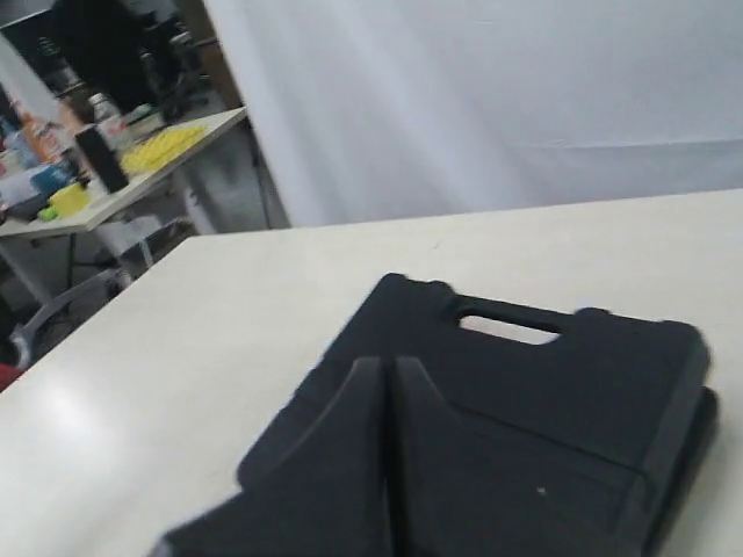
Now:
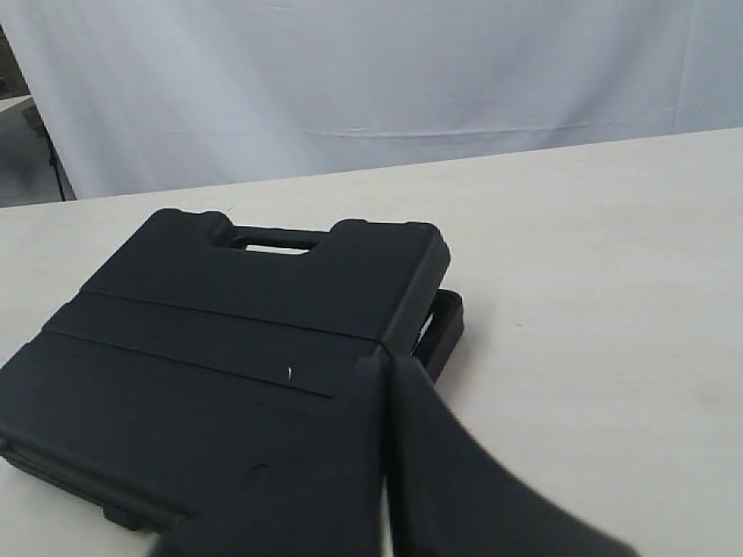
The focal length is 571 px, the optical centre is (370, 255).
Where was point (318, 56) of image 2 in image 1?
[517, 72]
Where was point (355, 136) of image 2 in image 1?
[555, 150]
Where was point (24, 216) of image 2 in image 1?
[252, 243]
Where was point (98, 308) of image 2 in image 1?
[343, 380]
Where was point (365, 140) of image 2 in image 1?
[566, 154]
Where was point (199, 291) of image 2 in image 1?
[435, 376]
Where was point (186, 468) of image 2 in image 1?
out of view
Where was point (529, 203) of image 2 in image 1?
out of view
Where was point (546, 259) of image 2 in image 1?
out of view
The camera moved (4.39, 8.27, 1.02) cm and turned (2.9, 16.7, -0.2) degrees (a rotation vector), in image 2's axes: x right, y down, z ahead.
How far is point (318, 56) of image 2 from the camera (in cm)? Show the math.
In image 1: (517, 72)
Lens distortion: small
Without the rotation = (517, 72) rotated by (-2.9, -16.7, 0.2) degrees = (347, 109)
Disparity in y = 109 - 56 = 53 px
Pixels from centre = 109 - 255 = -146 px
Depth = (focal length * move down - pixels from centre * move ahead) / disparity = (571 * 8.27 - (-146) * 1.02) / 53 = (4722.17 - (-148.92)) / 53 = 4871.09 / 53 = 91.9 cm
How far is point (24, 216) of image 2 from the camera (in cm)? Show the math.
In image 1: (252, 243)
Lens distortion: small
Without the rotation = (252, 243) rotated by (-2.9, -16.7, 0.2) degrees = (61, 272)
Disparity in y = 272 - 216 = 56 px
Pixels from centre = 272 - 255 = 17 px
Depth = (focal length * move down - pixels from centre * move ahead) / disparity = (571 * 8.27 - 17 * 1.02) / 56 = (4722.17 - 17.34) / 56 = 4704.83 / 56 = 84.0 cm
